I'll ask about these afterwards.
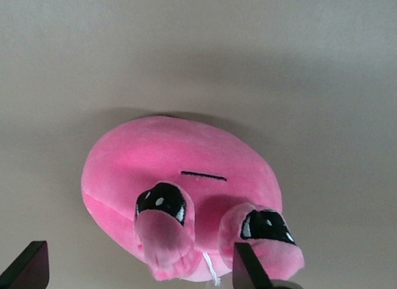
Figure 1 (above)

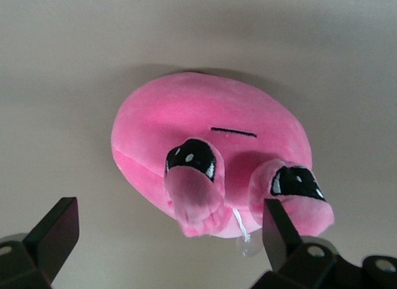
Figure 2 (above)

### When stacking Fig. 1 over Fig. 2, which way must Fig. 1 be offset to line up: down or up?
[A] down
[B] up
[B] up

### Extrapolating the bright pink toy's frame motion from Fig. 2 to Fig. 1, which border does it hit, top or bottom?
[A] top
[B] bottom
[B] bottom

